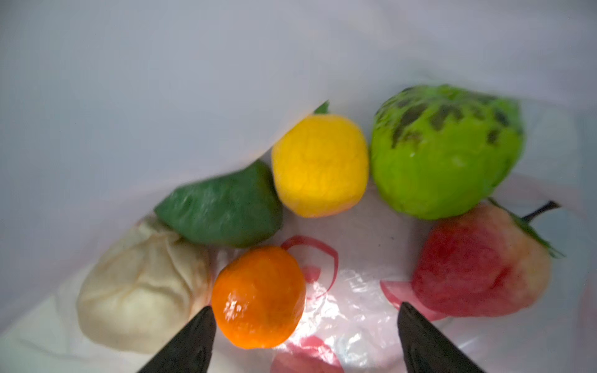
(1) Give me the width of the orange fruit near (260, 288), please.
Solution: ~2.3 in.
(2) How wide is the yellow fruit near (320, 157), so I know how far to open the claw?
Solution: ~2.2 in.
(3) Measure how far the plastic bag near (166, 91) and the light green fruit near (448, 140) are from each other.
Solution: ~8.7 in.
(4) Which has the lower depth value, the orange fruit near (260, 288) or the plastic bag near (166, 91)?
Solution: The orange fruit.
